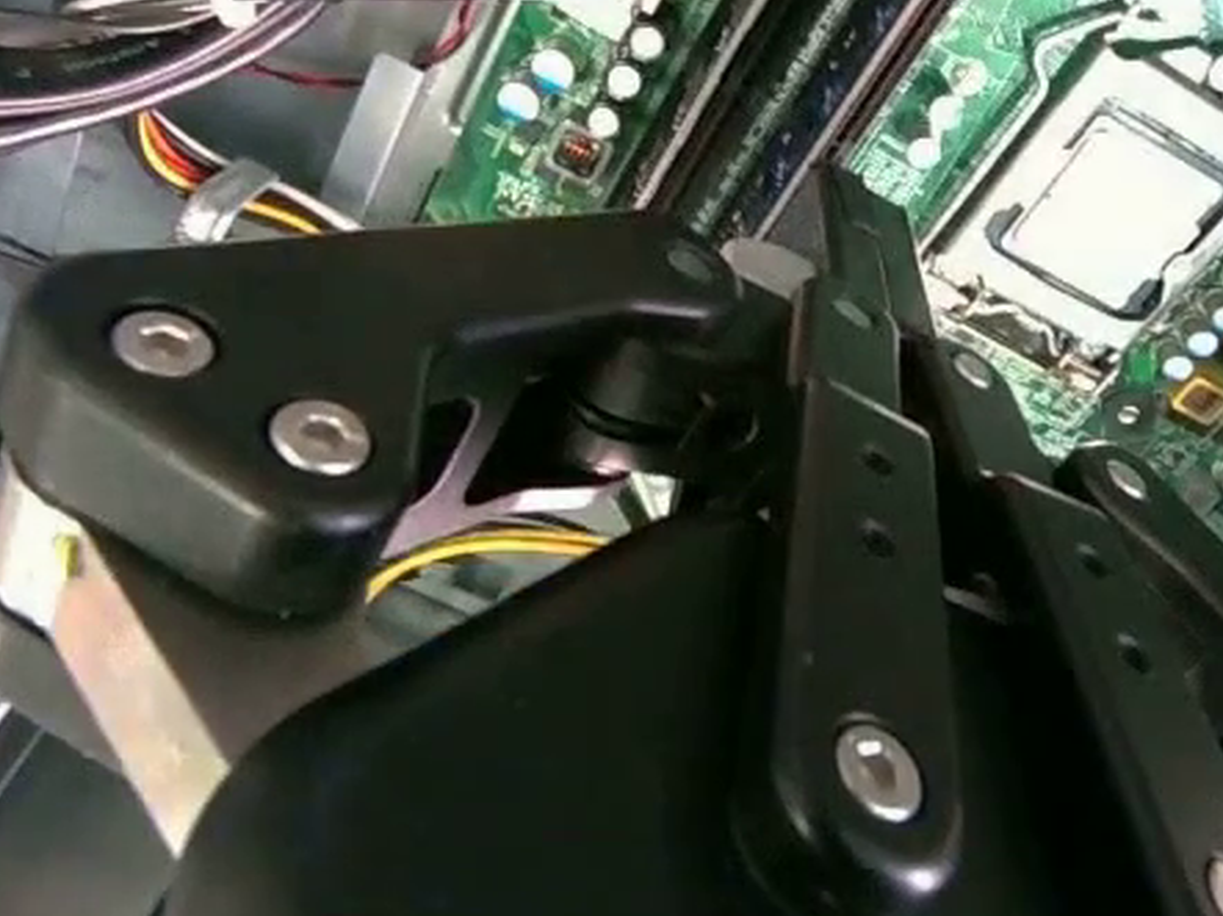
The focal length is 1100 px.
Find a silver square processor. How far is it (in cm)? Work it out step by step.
Location: (1105, 203)
Edge pixels: (1021, 309), (1202, 89)
Size in pixels = sqrt((1202 - 1021)^2 + (309 - 89)^2) = 285 px
Real size: about 5.5 cm
Depth = focal length * real size / size in pixels = 1100 * 5.5 / 285 = 21.2 cm
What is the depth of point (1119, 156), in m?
0.208
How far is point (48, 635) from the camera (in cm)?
8.0
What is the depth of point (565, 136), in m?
0.211
